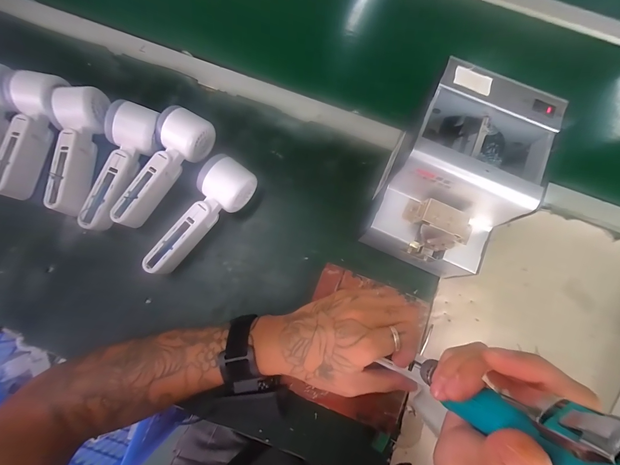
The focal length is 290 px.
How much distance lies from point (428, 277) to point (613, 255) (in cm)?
25.3

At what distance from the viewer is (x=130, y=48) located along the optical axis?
1.399ft

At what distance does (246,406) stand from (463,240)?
0.303m

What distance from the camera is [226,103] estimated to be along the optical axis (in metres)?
0.429

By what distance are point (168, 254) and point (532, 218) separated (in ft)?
1.552

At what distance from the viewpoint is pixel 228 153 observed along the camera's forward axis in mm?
409

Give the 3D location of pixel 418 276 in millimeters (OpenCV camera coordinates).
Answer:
(143, 57, 386)

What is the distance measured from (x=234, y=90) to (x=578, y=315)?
1.816 ft

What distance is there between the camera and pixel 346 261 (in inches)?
15.26

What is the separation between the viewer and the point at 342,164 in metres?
0.420

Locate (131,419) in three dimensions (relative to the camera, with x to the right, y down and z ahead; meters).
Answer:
(-0.173, 0.181, 0.285)

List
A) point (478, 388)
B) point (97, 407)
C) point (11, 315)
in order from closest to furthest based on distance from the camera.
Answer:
1. point (478, 388)
2. point (97, 407)
3. point (11, 315)

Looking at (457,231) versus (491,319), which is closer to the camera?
(457,231)

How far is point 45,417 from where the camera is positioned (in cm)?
25.5

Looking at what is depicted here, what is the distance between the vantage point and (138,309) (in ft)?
1.184

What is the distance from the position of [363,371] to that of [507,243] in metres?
0.272

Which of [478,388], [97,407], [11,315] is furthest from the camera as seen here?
[11,315]

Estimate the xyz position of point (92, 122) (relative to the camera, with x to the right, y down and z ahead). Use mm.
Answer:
(-275, -139, 370)

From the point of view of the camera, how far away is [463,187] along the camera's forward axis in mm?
277

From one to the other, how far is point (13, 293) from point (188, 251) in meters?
0.214

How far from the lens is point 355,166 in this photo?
0.418 metres

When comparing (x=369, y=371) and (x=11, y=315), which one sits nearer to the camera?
(x=369, y=371)

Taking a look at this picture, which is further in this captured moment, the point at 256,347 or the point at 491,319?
the point at 491,319
